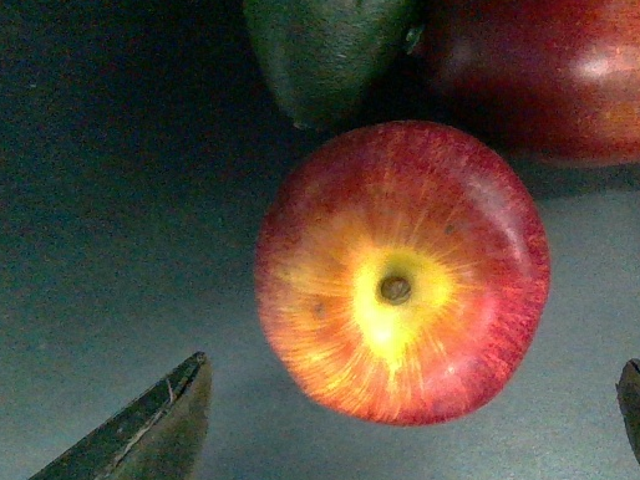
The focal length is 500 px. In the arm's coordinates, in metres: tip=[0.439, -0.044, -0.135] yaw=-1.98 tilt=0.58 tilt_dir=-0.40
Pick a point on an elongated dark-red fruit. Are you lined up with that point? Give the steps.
Elongated dark-red fruit: at (610, 60)
Spot straight below the gripper: (408, 365)
Offset right in the picture ≈ 0.047 m
Offset up in the picture ≈ 0.072 m
Picture right, in the arm's axes = (cos(yaw), sin(yaw)) = (cos(-1.98), sin(-1.98)) = (-0.398, -0.917)
Picture up, in the arm's axes = (-sin(yaw), cos(yaw)) = (0.917, -0.398)
Move = offset right × picture right + offset up × picture up = 0.047 × (-0.398, -0.917) + 0.072 × (0.917, -0.398) = (0.047, -0.072) m
New position = tip + move = (0.439, -0.044) + (0.047, -0.072) = (0.486, -0.116) m
Length of the move = √(0.047² + (-0.072)²) = 0.086 m
Lined up (within 0.02 m)? 0.086 ≥ 0.02, so no
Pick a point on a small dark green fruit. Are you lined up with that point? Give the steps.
Small dark green fruit: at (330, 34)
Spot straight below the gripper: (408, 365)
Offset right in the picture ≈ -0.020 m
Offset up in the picture ≈ 0.082 m
Picture right, in the arm's axes = (cos(yaw), sin(yaw)) = (cos(-1.98), sin(-1.98)) = (-0.398, -0.917)
Picture up, in the arm's axes = (-sin(yaw), cos(yaw)) = (0.917, -0.398)
Move = offset right × picture right + offset up × picture up = -0.020 × (-0.398, -0.917) + 0.082 × (0.917, -0.398) = (0.083, -0.014) m
New position = tip + move = (0.439, -0.044) + (0.083, -0.014) = (0.522, -0.058) m
Length of the move = √(0.083² + (-0.014)²) = 0.084 m
Lined up (within 0.02 m)? 0.084 ≥ 0.02, so no
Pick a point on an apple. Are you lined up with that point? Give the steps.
Apple: at (401, 274)
Spot straight below the gripper: (408, 365)
Offset right in the picture ≈ -0.001 m
Offset up in the picture ≈ 0.020 m
Picture right, in the arm's axes = (cos(yaw), sin(yaw)) = (cos(-1.98), sin(-1.98)) = (-0.398, -0.917)
Picture up, in the arm's axes = (-sin(yaw), cos(yaw)) = (0.917, -0.398)
Move = offset right × picture right + offset up × picture up = -0.001 × (-0.398, -0.917) + 0.020 × (0.917, -0.398) = (0.019, -0.007) m
New position = tip + move = (0.439, -0.044) + (0.019, -0.007) = (0.458, -0.051) m
Length of the move = √(0.019² + (-0.007)²) = 0.02025 m
Lined up (within 0.02 m)? 0.02025 ≥ 0.02, so no
